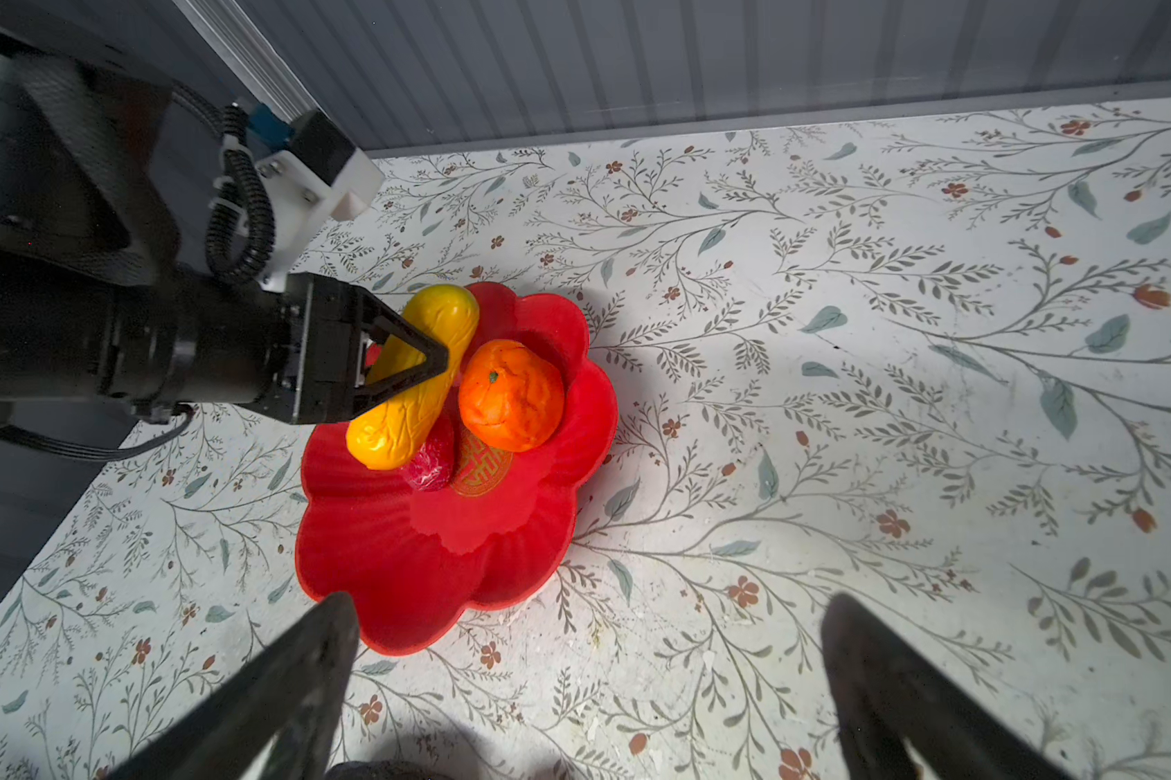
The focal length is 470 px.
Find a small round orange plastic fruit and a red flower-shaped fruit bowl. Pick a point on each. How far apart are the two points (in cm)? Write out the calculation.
Small round orange plastic fruit: at (511, 392), depth ~ 31.1 cm
Red flower-shaped fruit bowl: at (469, 545), depth ~ 33.5 cm
Gap in the image plane ~ 11.0 cm
Depth gap = 33.5 - 31.1 = 2.4 cm
Total distance = sqrt(gap in the image plane**2 + depth gap**2) = sqrt(11.0**2 + 2.4**2) = 11.3 cm
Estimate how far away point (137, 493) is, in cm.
49.2
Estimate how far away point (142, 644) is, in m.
0.392
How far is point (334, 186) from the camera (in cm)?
24.7
